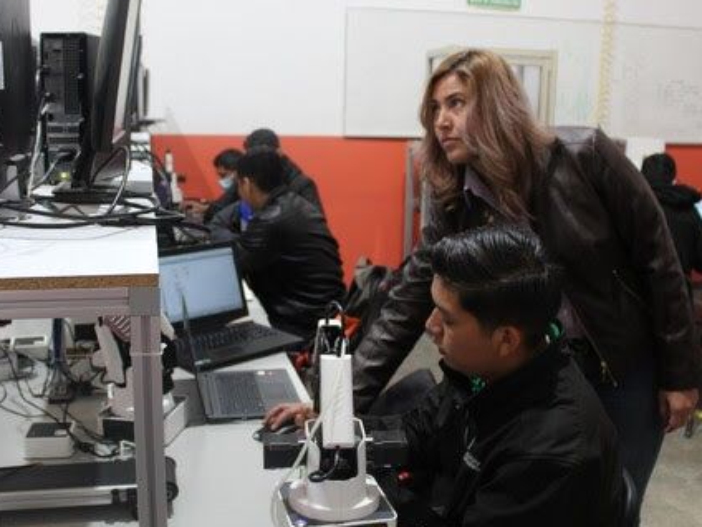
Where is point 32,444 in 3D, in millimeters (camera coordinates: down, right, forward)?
(349, -614, 1492)

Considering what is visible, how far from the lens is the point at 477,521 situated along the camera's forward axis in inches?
47.0

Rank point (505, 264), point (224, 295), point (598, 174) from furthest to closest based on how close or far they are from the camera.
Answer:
1. point (224, 295)
2. point (598, 174)
3. point (505, 264)

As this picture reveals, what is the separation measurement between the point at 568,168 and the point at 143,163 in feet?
4.99

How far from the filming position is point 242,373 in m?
2.10

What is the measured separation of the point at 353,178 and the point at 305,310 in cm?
264

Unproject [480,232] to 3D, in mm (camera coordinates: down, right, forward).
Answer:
(-51, 215, 1313)

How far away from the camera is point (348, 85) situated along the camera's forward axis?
553cm

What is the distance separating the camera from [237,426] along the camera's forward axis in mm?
1769

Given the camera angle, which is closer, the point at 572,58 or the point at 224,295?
the point at 224,295

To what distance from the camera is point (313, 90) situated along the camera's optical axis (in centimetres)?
549

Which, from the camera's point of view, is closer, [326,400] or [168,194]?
[326,400]

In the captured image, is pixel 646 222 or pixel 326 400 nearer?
pixel 326 400

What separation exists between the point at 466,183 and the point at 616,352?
1.64 ft

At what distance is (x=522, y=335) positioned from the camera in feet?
4.23

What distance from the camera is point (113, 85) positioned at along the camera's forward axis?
1584 millimetres

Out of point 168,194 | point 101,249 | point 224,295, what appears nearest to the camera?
point 101,249

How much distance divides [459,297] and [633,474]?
2.72 ft

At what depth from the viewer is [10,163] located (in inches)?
56.1

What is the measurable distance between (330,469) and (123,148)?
1.33 meters

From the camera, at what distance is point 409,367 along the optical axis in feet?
14.3

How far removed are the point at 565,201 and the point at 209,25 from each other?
4068 mm

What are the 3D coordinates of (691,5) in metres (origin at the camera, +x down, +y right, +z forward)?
(-1.94, 2.56, 6.05)
